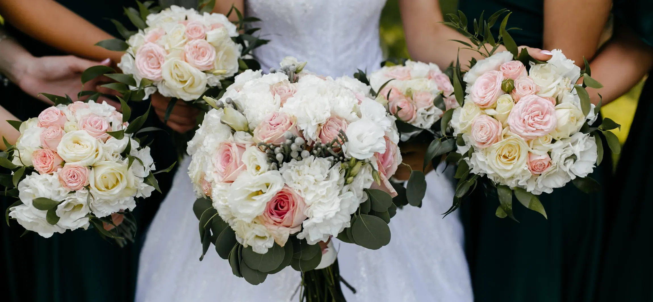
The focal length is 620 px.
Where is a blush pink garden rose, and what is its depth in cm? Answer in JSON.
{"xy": [284, 214], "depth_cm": 83.8}
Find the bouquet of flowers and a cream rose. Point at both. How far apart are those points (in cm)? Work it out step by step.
Bouquet of flowers: pixel (525, 125), depth ≈ 89.7 cm
Cream rose: pixel (79, 148), depth ≈ 92.7 cm
Difference across the image ≈ 65.7 cm
Depth difference = 92.7 - 89.7 = 3.0 cm
Distance = √(difference across the image² + depth difference²) = √(65.7² + 3.0²) = 65.8 cm
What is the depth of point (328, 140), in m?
0.855
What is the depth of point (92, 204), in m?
0.953
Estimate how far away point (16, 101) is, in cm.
132.3
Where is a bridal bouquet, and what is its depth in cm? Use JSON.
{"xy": [294, 173], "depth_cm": 83.9}
